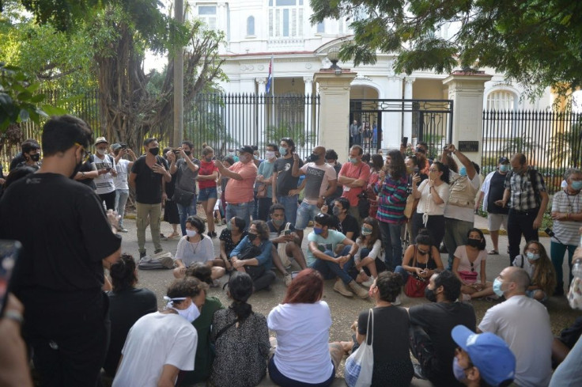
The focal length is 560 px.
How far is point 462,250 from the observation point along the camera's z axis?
24.0ft

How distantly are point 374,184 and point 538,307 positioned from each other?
457cm

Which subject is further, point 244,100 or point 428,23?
point 244,100

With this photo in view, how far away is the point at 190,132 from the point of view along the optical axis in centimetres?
1648

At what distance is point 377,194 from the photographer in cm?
883

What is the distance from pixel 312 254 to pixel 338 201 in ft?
3.12

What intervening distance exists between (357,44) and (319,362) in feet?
23.8

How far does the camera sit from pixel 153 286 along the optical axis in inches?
299

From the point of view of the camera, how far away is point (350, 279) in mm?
7426

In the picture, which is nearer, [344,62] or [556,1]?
[556,1]

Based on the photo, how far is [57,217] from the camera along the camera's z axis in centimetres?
299

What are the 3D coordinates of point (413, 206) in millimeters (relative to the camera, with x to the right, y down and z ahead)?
(1776, 194, 8031)

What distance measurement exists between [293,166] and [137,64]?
705 cm

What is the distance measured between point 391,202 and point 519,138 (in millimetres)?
10635

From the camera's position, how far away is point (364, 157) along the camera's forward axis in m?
10.9

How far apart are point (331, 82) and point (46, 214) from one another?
1160cm

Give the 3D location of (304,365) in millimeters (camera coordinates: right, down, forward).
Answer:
(112, 1394, 4516)

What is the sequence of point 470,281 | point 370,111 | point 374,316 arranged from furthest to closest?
1. point 370,111
2. point 470,281
3. point 374,316

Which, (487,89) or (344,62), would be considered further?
(487,89)

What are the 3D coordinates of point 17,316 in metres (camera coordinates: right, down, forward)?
(-0.64, 0.29, 1.30)

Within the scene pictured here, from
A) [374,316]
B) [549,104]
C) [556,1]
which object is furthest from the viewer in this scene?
[549,104]

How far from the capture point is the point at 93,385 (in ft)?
10.6

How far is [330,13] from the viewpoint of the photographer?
10102mm
